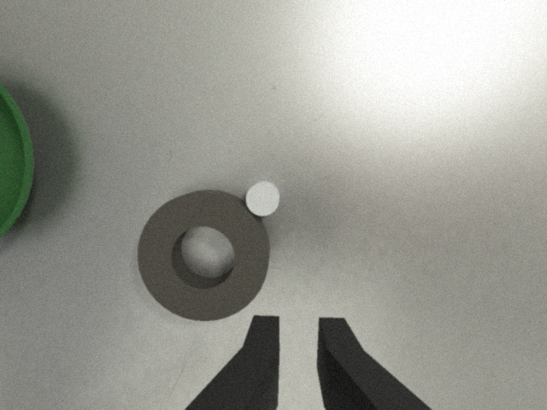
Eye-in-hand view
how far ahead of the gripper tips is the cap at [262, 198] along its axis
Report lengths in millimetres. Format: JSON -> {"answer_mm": 55}
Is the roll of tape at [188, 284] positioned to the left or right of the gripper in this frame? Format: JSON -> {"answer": "left"}
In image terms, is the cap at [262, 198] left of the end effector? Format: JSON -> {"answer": true}
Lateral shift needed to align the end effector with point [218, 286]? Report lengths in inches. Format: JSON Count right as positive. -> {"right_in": -1.5}
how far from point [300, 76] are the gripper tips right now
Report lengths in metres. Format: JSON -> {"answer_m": 0.130}
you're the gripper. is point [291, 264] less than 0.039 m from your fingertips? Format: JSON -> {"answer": false}
